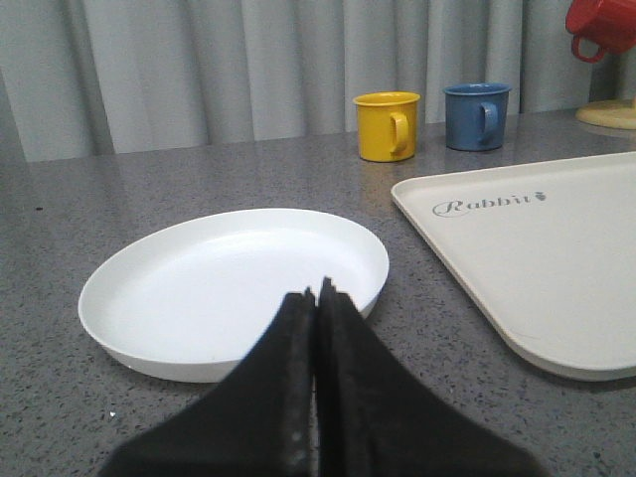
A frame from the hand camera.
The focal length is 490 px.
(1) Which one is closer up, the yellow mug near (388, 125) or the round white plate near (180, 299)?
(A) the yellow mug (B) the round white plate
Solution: (B) the round white plate
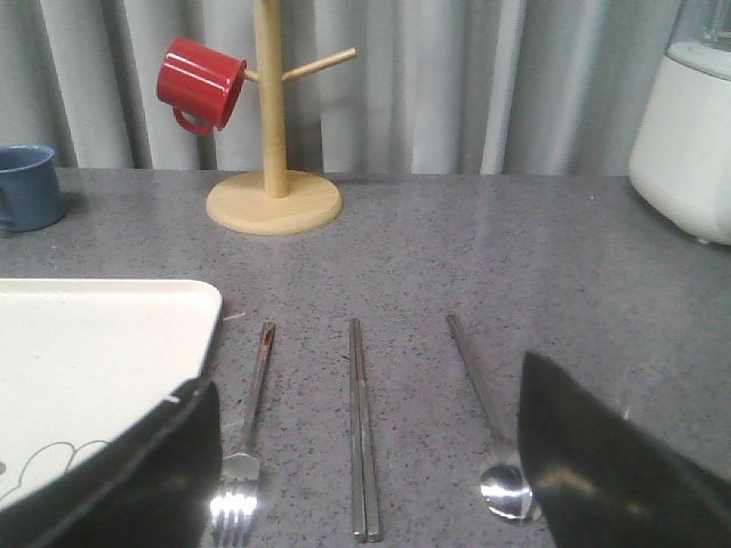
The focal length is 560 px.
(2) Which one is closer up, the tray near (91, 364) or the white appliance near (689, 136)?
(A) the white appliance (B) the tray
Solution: (B) the tray
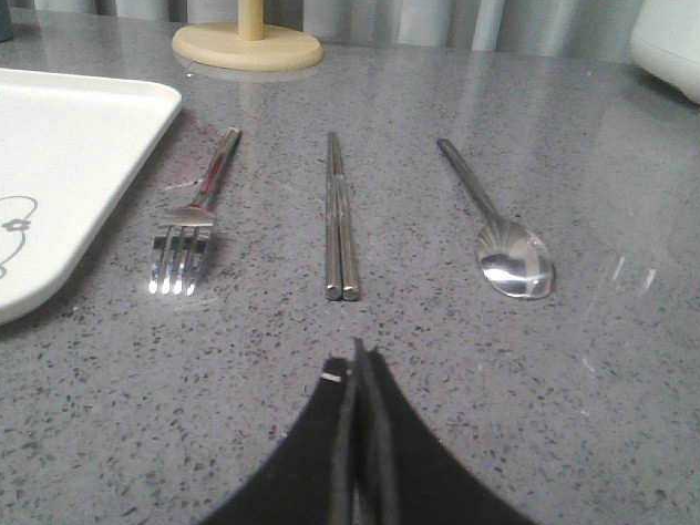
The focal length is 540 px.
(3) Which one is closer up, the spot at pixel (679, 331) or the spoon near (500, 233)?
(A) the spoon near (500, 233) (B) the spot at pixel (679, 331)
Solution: (B) the spot at pixel (679, 331)
